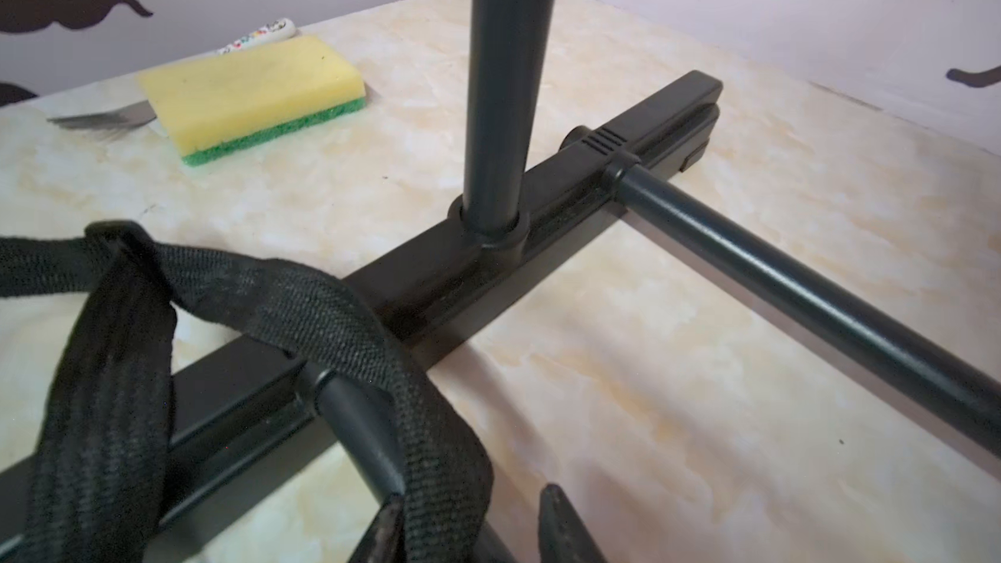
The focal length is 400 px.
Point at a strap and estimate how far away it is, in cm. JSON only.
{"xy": [273, 299], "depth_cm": 11.9}
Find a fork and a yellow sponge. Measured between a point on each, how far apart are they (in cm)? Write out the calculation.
Fork: pixel (135, 115), depth ≈ 24.9 cm
Yellow sponge: pixel (226, 102), depth ≈ 23.6 cm
Difference across the image ≈ 6.5 cm
Depth difference = 24.9 − 23.6 = 1.3 cm
Distance = √(difference across the image² + depth difference²) = √(6.5² + 1.3²) = 6.6 cm
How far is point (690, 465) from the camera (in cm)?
14.5
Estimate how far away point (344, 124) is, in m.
0.26
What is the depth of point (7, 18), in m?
0.28
